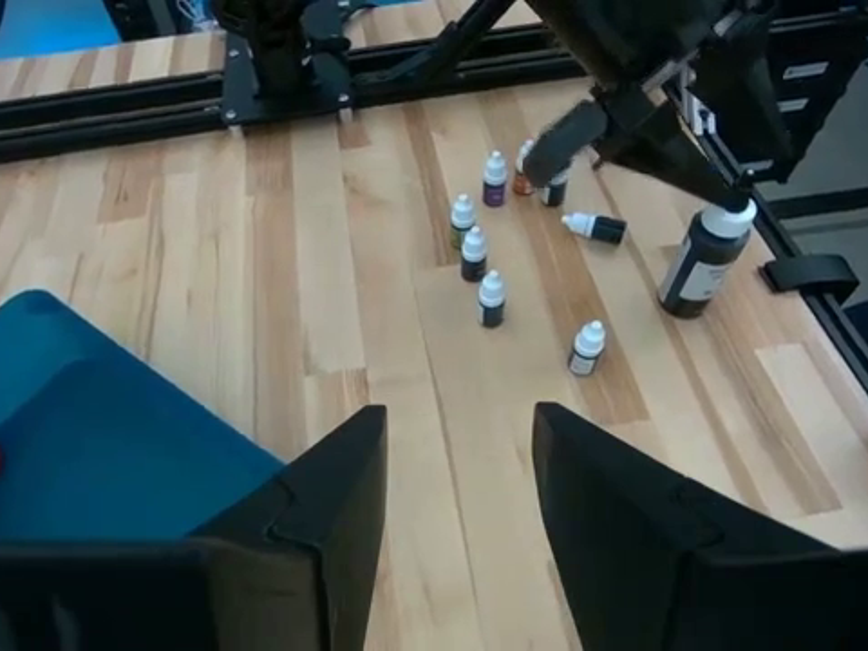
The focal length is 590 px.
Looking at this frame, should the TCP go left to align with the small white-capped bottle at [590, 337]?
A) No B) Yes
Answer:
A) No
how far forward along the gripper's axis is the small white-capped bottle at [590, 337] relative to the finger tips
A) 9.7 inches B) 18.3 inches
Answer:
A) 9.7 inches
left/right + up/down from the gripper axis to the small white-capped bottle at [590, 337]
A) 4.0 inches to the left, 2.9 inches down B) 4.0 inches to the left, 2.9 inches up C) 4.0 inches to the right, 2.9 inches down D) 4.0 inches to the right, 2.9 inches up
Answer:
C) 4.0 inches to the right, 2.9 inches down
